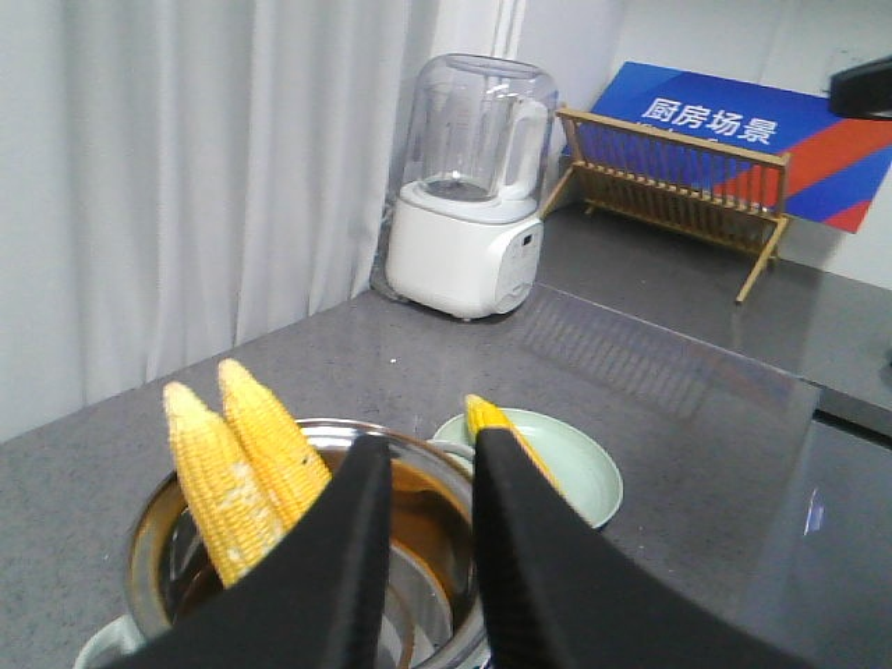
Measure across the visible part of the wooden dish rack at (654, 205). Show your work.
Real size: about 45.5 cm
Endpoints: (557, 186), (782, 232)
Size in pixels = sqrt((782 - 557)^2 + (232 - 186)^2) = 230 px
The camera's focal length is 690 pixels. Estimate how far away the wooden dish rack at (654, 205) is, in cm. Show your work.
Distance from the camera = focal length * real size / size in pixels = 690 * 45.5 / 230 = 136.5 cm
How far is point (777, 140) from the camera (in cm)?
136.5
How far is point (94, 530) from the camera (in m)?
0.593
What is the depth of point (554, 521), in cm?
8.6
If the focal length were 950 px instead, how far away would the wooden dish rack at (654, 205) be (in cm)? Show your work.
Distance from the camera = focal length * real size / size in pixels = 950 * 45.5 / 230 = 187.9 cm
